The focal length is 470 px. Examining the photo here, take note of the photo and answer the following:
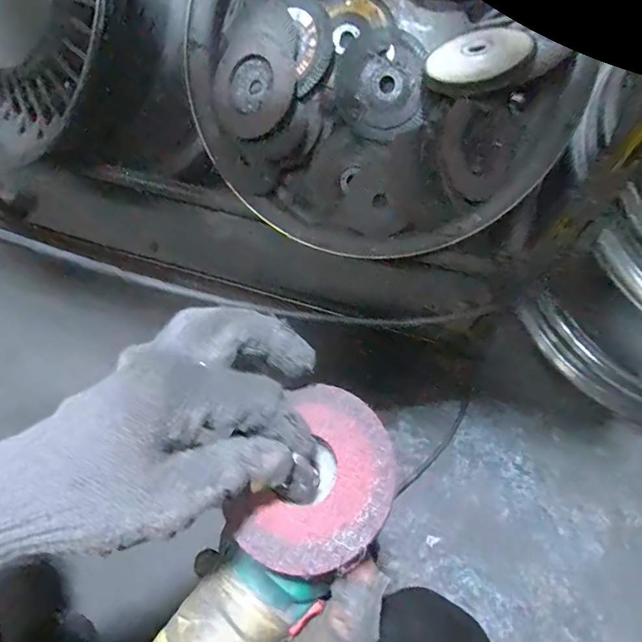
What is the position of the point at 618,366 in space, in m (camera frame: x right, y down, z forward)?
(0.385, 0.059, 0.610)

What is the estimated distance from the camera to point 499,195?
43.7 cm

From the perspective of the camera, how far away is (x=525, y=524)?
59.8 centimetres

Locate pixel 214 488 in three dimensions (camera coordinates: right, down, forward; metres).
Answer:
(-0.045, 0.071, 0.200)

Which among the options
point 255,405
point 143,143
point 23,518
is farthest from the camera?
point 143,143

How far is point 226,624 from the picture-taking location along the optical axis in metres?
0.257

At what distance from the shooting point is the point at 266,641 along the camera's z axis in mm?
261

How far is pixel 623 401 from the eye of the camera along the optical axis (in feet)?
1.975

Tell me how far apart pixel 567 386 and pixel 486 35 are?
43.8cm

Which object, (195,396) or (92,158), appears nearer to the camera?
(195,396)

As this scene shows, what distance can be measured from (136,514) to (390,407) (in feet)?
1.652

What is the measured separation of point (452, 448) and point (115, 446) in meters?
0.529

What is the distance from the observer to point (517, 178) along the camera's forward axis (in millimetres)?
434

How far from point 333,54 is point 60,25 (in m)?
0.267

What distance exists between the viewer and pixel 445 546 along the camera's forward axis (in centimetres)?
59.6

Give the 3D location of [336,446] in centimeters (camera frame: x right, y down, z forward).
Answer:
(0.8, 6.7, 25.2)

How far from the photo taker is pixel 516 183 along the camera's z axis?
434mm

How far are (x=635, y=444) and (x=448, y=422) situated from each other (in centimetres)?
23.1

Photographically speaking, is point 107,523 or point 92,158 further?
point 92,158

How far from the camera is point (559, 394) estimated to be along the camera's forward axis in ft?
2.051

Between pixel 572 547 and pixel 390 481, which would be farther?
pixel 572 547

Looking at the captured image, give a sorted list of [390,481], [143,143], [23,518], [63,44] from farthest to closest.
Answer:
[143,143]
[63,44]
[390,481]
[23,518]

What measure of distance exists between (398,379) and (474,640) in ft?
1.151
